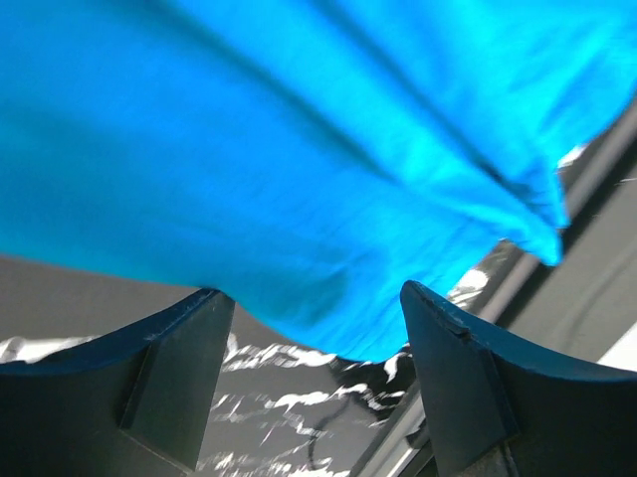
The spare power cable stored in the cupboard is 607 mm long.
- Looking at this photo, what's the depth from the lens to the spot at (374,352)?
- About 196 mm.
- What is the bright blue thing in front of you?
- A piece of cloth
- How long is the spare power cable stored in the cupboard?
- The spare power cable is 607 mm long.
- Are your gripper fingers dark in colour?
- Yes, your gripper fingers are black.
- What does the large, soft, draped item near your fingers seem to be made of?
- Fabric
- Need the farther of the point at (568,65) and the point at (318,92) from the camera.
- The point at (568,65).
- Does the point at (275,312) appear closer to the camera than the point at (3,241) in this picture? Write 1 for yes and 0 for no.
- 0
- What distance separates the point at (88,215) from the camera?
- About 119 mm.
